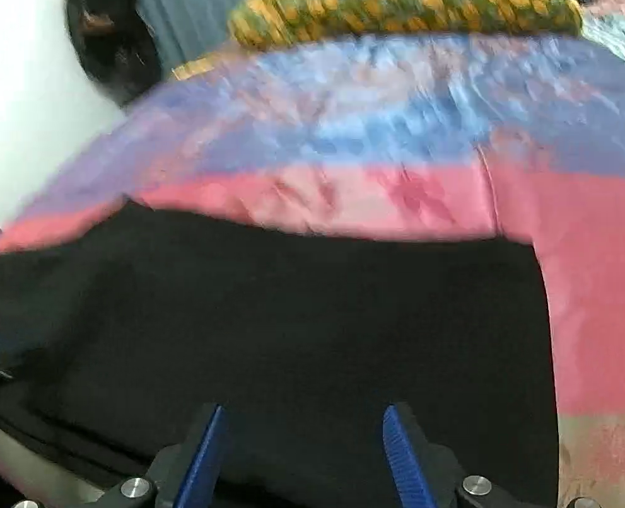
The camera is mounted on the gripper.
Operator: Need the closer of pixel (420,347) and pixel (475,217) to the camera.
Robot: pixel (420,347)
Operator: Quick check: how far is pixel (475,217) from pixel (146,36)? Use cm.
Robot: 250.0 centimetres
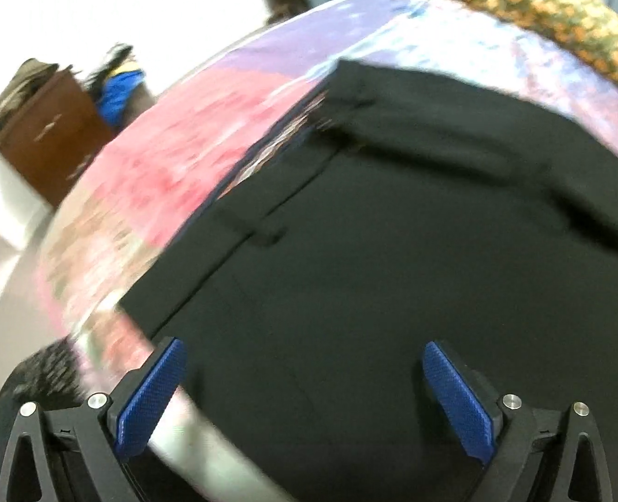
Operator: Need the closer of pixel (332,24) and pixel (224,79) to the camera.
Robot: pixel (224,79)
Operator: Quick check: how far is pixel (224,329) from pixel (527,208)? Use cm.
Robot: 19.2 centimetres
